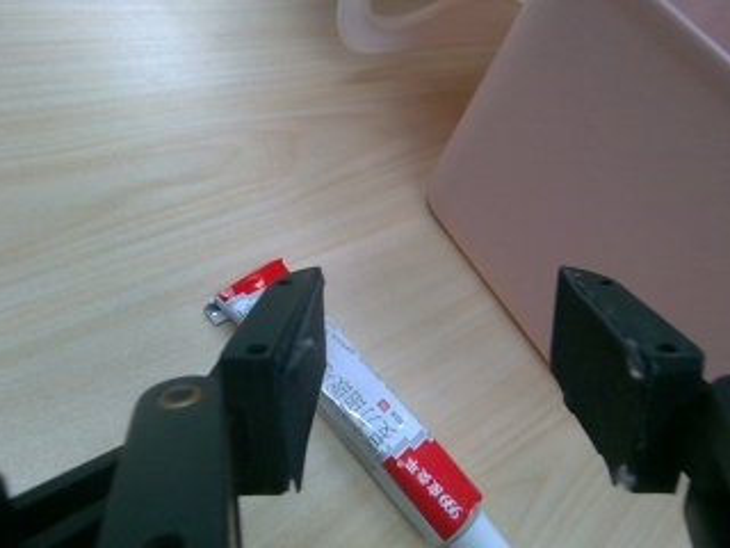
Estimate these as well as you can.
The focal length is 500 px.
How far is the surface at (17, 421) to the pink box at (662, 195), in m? 0.198 metres
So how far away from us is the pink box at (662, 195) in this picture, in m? 0.142 metres
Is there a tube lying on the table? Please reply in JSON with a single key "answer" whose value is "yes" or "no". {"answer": "yes"}
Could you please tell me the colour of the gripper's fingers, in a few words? Black
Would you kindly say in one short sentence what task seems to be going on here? The gripper seems to be reaching to pick up a tube from the table.
